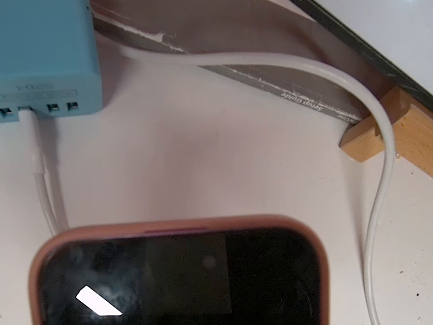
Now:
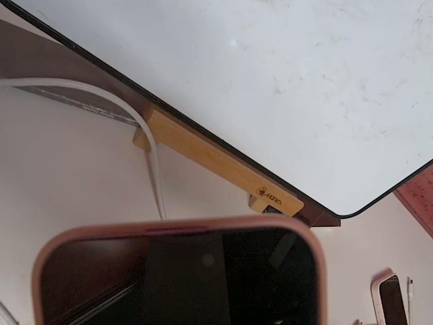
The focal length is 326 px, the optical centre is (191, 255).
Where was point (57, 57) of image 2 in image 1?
[260, 22]
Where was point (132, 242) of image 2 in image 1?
moved
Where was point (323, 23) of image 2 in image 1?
out of view
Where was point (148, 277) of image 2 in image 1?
moved
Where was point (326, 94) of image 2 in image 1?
out of view
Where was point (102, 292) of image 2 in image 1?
moved
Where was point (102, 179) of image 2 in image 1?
[290, 200]
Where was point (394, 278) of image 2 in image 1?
out of view
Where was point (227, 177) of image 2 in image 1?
out of view
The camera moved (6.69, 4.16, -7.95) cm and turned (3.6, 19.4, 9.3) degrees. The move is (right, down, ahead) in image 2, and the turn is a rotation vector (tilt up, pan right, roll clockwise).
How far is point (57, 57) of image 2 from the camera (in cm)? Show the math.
Match in image 1: (260, 22)
Lens distortion: small, but non-square pixels can throw off triangulation
Depth ≈ 27.3 cm
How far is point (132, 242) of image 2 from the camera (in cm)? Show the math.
Match in image 1: it moved, so can't triangulate
Depth ≈ 7.6 cm
